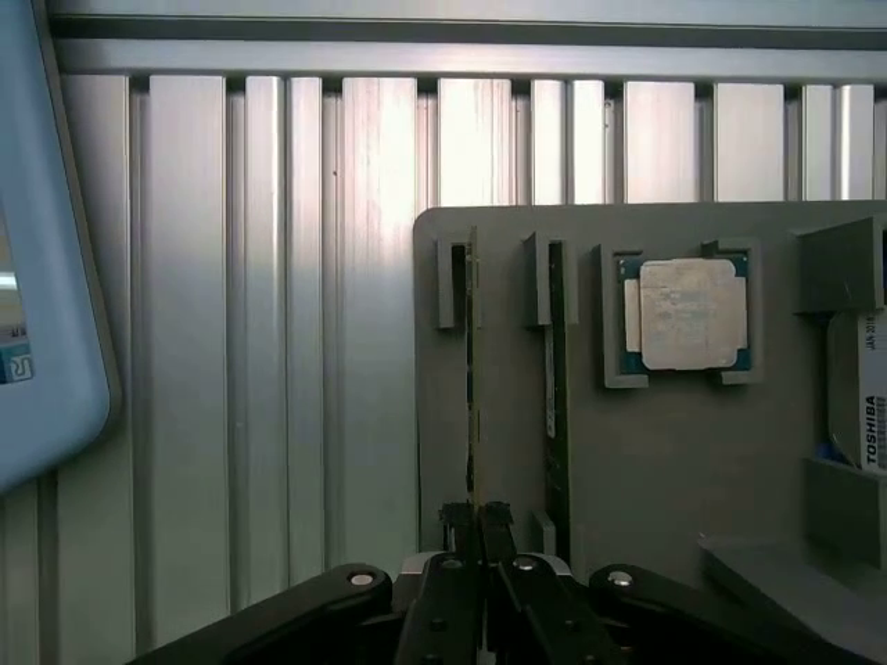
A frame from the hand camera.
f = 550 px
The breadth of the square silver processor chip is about 2 inches.
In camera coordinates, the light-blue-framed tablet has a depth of 7 inches.
